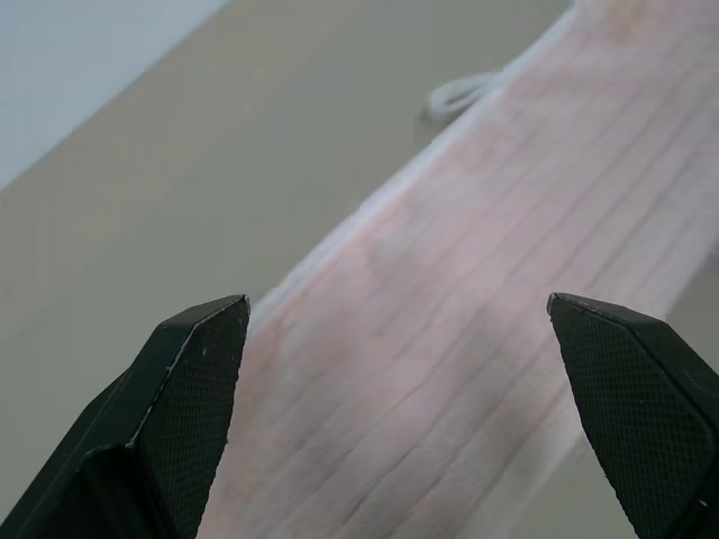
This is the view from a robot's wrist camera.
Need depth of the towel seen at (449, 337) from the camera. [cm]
14.7 centimeters.
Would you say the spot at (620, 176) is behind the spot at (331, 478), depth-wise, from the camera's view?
Yes.
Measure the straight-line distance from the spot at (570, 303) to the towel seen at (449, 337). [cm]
5.6 centimeters.
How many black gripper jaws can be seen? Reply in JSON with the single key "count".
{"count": 2}
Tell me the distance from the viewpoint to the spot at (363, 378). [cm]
14.9 centimeters.
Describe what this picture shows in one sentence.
A pale pink striped cloth with a white edge and a small white loop lies on a plain greyish-beige surface, with the black jaws of a gripper in the lower corners.
